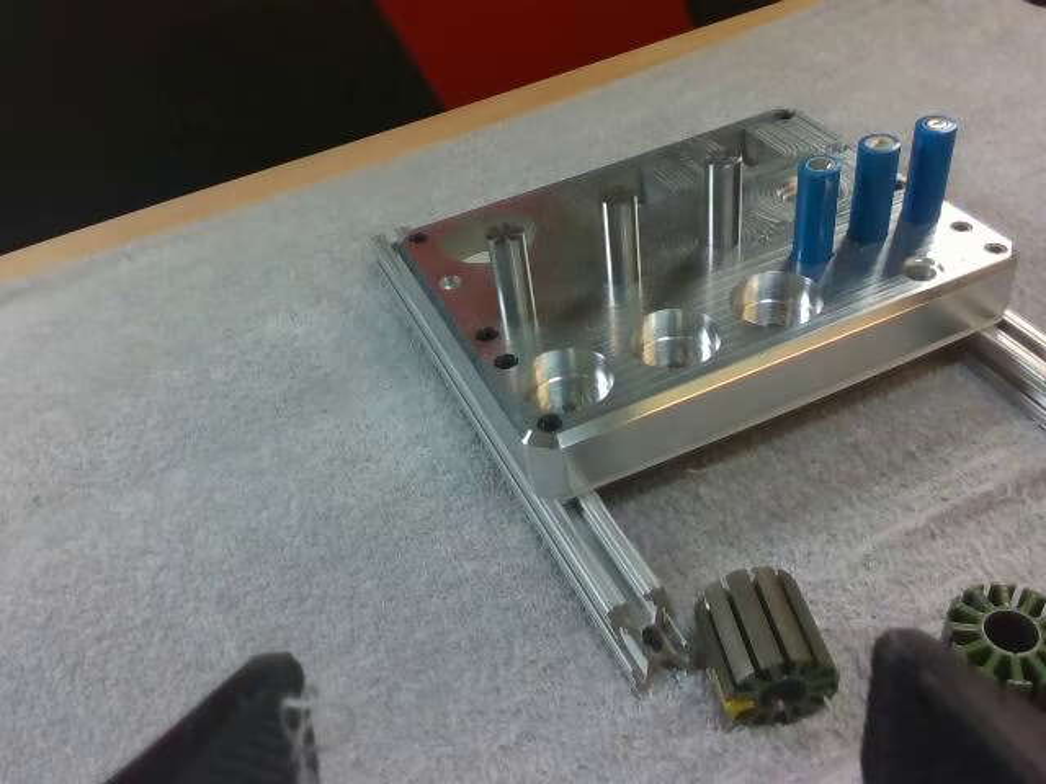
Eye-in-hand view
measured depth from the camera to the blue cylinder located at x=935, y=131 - 17.3 inches
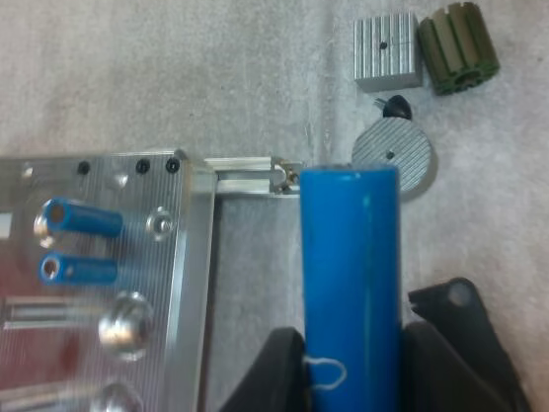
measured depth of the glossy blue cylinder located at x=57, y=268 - 13.3 inches
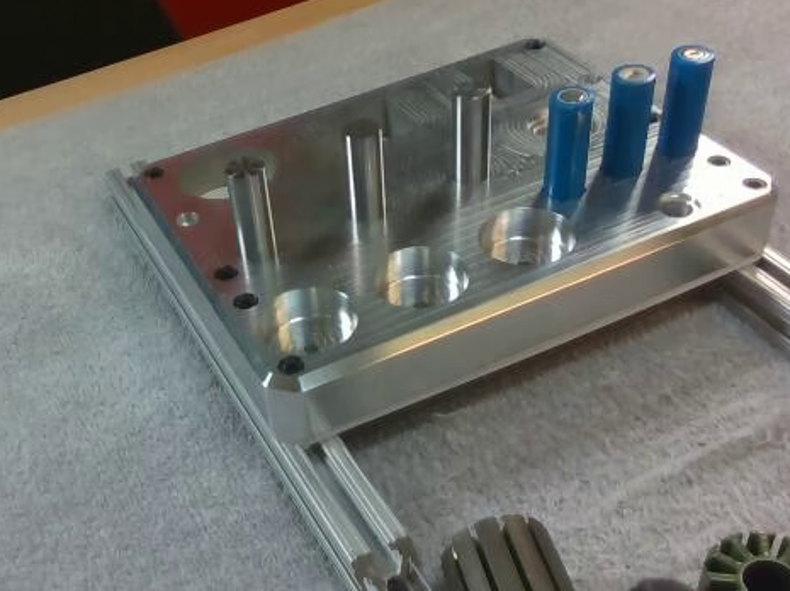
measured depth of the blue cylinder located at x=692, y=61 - 17.2 inches
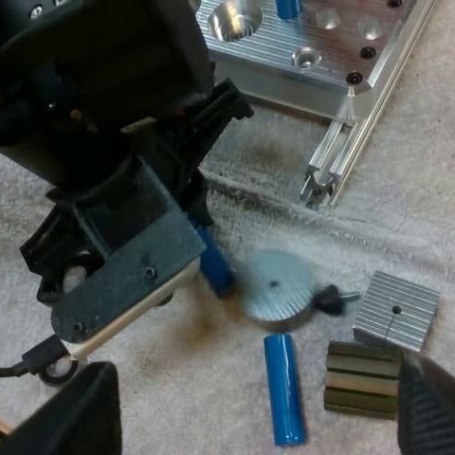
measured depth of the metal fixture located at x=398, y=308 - 13.3 inches
